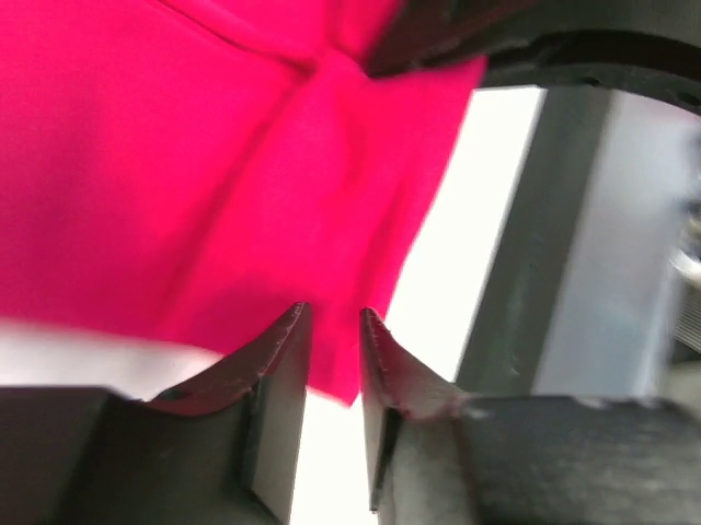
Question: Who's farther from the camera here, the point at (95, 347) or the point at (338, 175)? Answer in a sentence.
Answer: The point at (338, 175) is further away.

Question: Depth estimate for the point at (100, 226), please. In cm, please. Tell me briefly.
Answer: Approximately 15.6 cm.

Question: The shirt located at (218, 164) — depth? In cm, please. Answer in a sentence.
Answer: The depth is 17.5 cm.

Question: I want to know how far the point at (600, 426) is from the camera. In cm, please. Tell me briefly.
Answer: Somewhere near 3.2 cm.

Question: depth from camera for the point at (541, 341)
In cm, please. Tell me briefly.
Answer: Somewhere near 38.6 cm.

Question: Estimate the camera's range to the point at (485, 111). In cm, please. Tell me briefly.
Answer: Maybe 29.1 cm.

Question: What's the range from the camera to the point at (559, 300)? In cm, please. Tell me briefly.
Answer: 39.6 cm from the camera.

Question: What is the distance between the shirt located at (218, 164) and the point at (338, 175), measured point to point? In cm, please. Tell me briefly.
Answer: Estimated: 5.0 cm.

